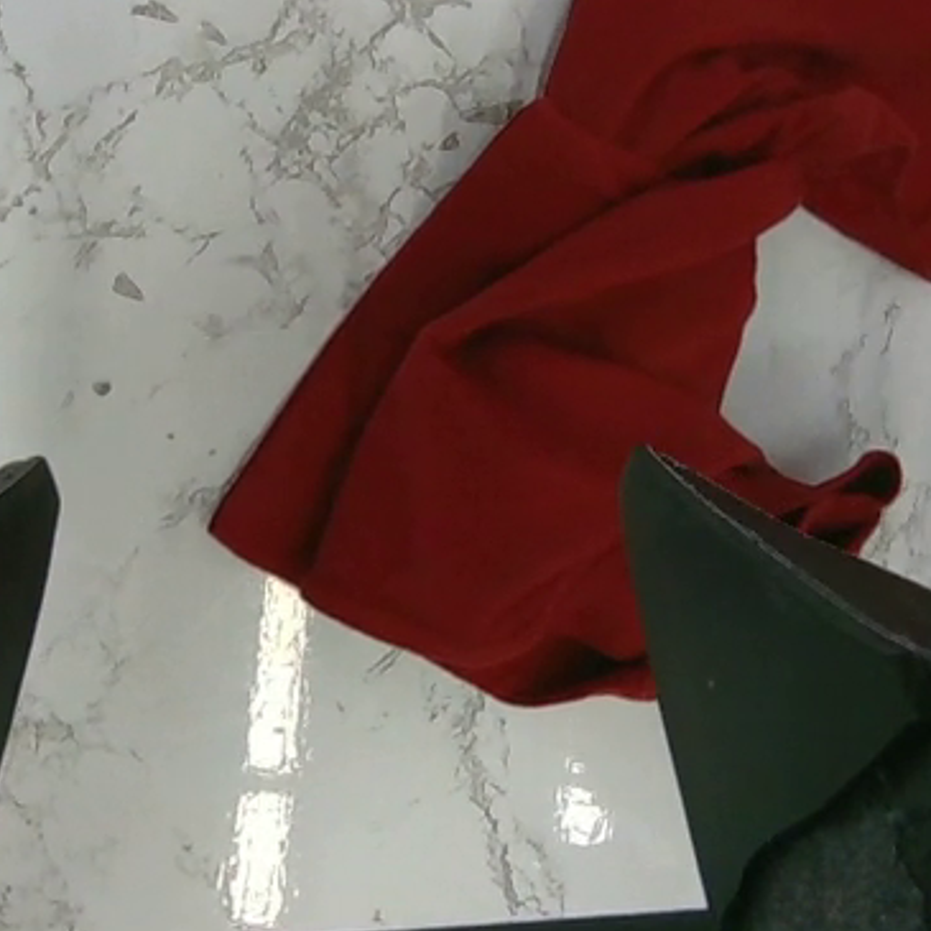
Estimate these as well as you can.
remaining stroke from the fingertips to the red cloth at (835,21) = 25.8 centimeters
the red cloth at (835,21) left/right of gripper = Right
